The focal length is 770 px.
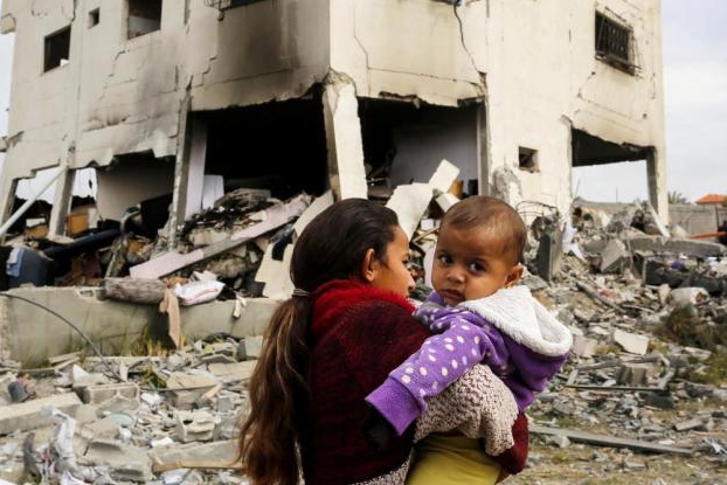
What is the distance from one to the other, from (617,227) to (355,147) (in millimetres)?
6236

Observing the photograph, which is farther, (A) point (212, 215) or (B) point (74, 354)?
(A) point (212, 215)

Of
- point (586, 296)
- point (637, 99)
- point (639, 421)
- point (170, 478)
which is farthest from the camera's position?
point (637, 99)

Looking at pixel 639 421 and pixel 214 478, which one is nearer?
pixel 214 478

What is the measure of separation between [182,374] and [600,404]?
3.65m

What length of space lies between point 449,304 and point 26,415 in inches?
190

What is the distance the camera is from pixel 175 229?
36.4 feet

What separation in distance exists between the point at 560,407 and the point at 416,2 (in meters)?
6.00

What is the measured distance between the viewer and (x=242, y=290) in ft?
32.8

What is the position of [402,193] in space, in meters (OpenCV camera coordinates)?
(0.53, -0.68, 10.34)

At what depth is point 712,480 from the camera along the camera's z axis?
4637 mm

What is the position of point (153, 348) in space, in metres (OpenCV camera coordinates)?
(-2.11, 1.05, 7.88)

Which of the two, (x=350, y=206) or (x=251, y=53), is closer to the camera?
(x=350, y=206)

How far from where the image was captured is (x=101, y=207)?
1399 cm

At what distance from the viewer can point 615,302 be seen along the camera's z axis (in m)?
10.2

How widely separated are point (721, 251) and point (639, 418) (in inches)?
322

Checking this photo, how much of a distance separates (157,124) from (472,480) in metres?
11.2

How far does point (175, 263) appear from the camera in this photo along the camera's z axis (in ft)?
32.0

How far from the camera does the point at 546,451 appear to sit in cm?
552

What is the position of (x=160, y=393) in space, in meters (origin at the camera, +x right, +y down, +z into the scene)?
(-1.71, 1.25, 6.65)

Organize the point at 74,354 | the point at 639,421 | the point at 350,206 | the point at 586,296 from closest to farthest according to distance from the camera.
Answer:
the point at 350,206
the point at 639,421
the point at 74,354
the point at 586,296

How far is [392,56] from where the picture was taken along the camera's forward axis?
1006 centimetres

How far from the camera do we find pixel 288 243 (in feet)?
32.5
